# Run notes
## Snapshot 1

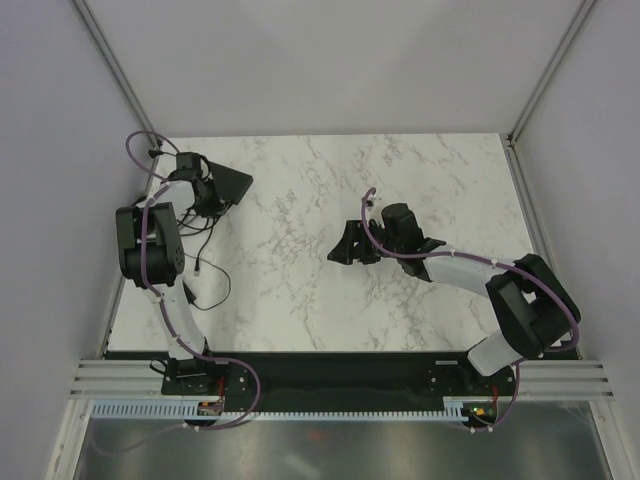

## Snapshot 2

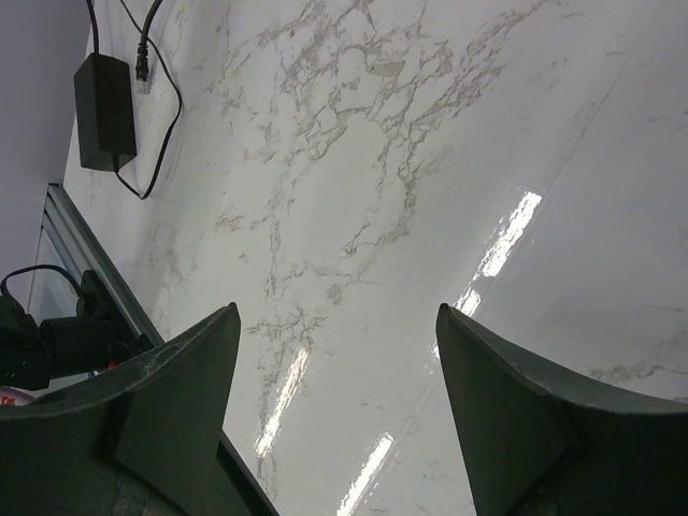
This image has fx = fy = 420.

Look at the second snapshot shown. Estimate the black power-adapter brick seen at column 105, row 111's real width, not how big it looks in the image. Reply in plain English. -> roughly 59 millimeters
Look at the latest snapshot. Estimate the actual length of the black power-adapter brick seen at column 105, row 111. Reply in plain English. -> close to 119 millimeters
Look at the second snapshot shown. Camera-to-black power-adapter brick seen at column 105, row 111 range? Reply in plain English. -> 423 millimeters, roughly.
